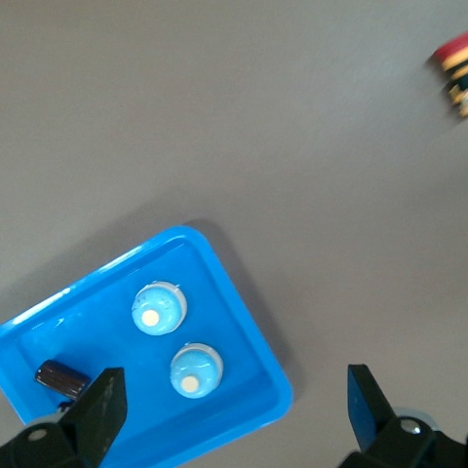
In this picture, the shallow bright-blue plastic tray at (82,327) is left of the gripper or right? Left
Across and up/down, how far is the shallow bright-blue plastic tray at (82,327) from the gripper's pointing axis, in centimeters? 22 cm to the left, 9 cm down
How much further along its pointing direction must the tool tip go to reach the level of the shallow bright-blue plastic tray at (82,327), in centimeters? About 31 cm
